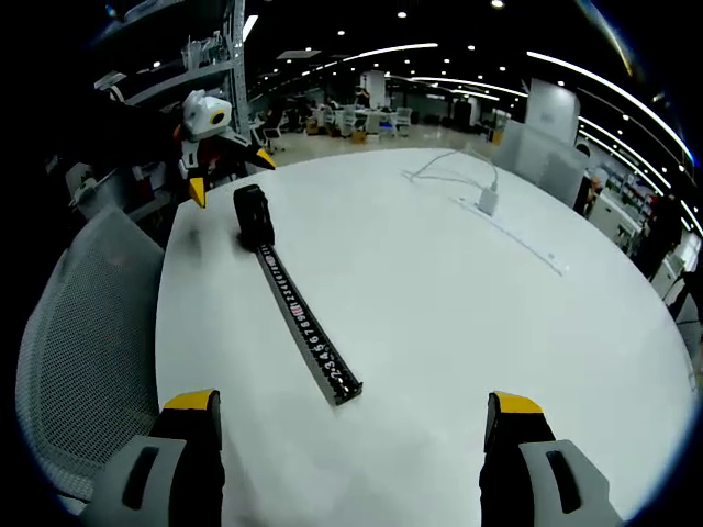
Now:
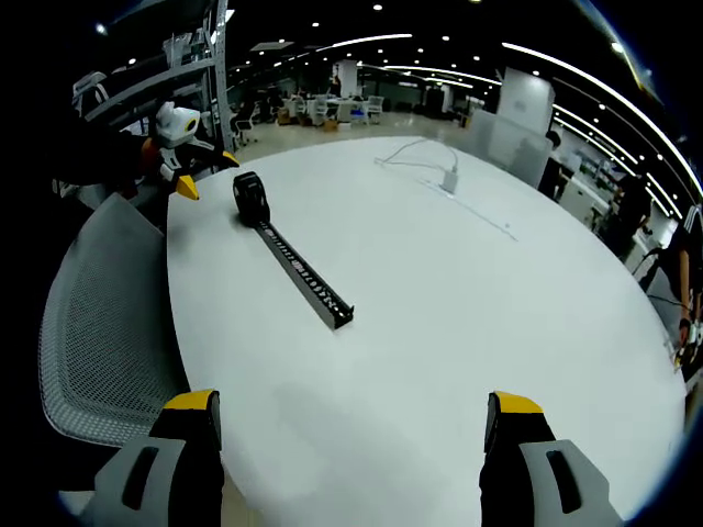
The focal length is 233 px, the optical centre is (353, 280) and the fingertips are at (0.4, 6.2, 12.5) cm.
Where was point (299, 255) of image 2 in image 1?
[296, 288]
